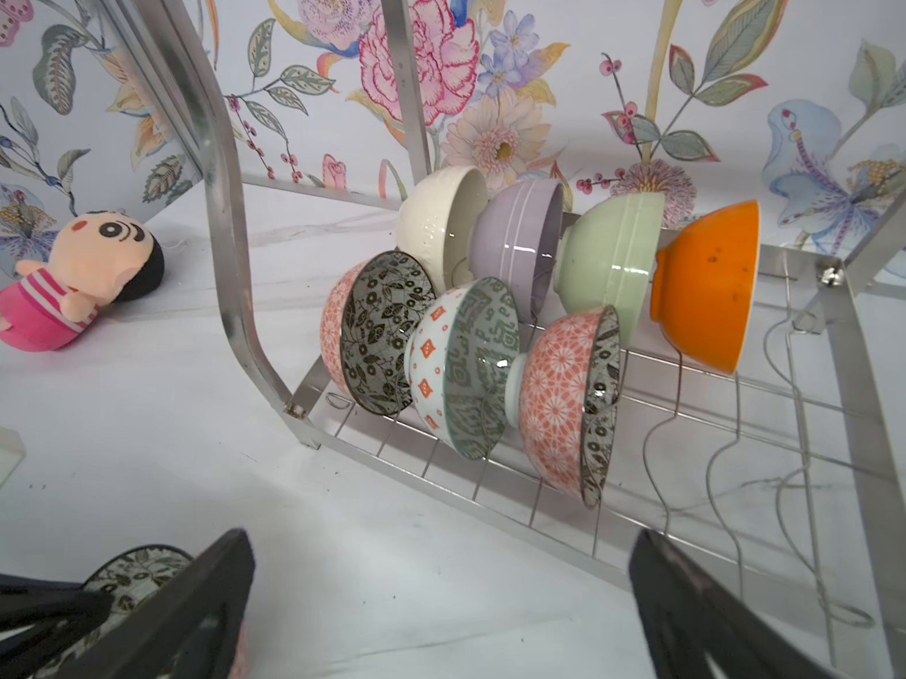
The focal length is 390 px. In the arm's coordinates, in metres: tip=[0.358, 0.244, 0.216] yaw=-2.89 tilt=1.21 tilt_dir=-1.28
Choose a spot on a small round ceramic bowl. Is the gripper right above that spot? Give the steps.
Small round ceramic bowl: at (466, 342)
Where the gripper would land: (472, 642)
Offset right in the picture ≈ 0.011 m
Offset up in the picture ≈ 0.123 m
Picture right, in the arm's axes = (cos(yaw), sin(yaw)) = (cos(-2.89), sin(-2.89)) = (-0.969, -0.249)
Picture up, in the arm's axes = (-sin(yaw), cos(yaw)) = (0.249, -0.969)
Move = offset right · picture right + offset up · picture up = 0.011 · (-0.969, -0.249) + 0.123 · (0.249, -0.969) = (0.020, -0.122) m
Target = tip + move = (0.358, 0.244) + (0.020, -0.122) = (0.378, 0.122) m
Distance to move = √(0.020² + (-0.122)²) = 0.124 m
Lined up (within 0.02 m)? 0.124 ≥ 0.02, so no
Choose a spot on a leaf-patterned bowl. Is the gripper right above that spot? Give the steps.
Leaf-patterned bowl: at (570, 386)
Where the gripper would land: (472, 642)
Offset right in the picture ≈ 0.064 m
Offset up in the picture ≈ 0.087 m
Picture right, in the arm's axes = (cos(yaw), sin(yaw)) = (cos(-2.89), sin(-2.89)) = (-0.969, -0.249)
Picture up, in the arm's axes = (-sin(yaw), cos(yaw)) = (0.249, -0.969)
Move = offset right · picture right + offset up · picture up = 0.064 · (-0.969, -0.249) + 0.087 · (0.249, -0.969) = (-0.040, -0.100) m
Target = tip + move = (0.358, 0.244) + (-0.040, -0.100) = (0.318, 0.144) m
Distance to move = √((-0.040)² + (-0.100)²) = 0.108 m
Lined up (within 0.02 m)? 0.108 ≥ 0.02, so no
